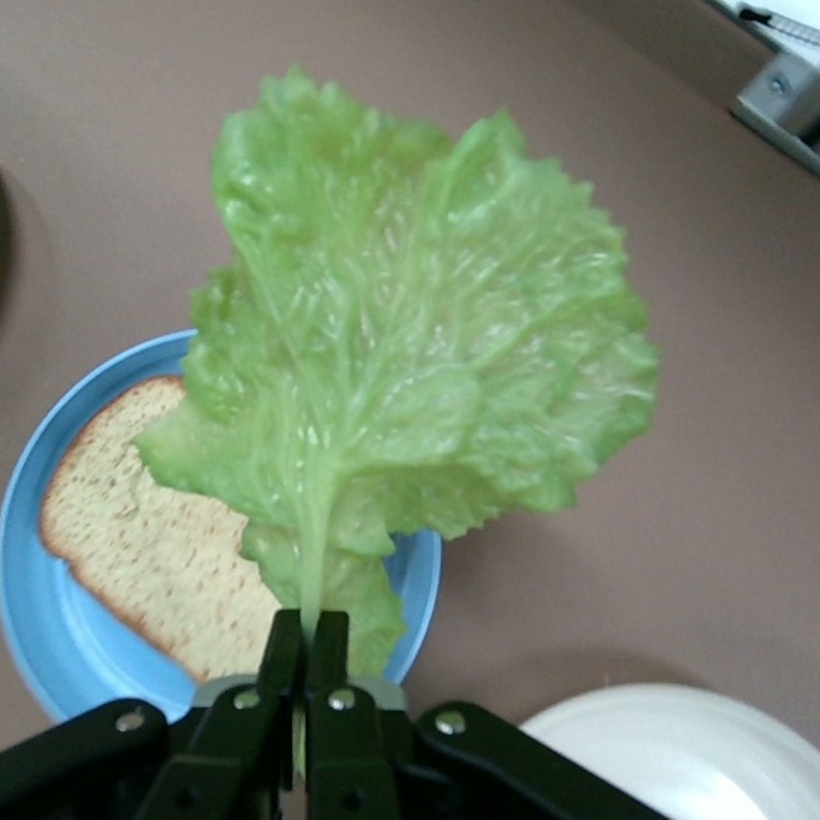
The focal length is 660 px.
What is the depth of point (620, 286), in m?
0.148
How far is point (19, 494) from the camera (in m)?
0.306
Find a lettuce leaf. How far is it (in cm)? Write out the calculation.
Position in the image: (419, 354)
Edge pixels: (213, 174), (549, 510)
Size in pixels = √((549 − 213)² + (510 − 174)²) = 475 px
Physical size ≈ 11.4 cm
Distance from the camera = focal length × physical size ÷ size in pixels = 660 × 11.4 ÷ 475 = 15.8 cm
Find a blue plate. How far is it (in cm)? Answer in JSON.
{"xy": [77, 658], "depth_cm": 30.0}
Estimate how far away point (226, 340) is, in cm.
15.9
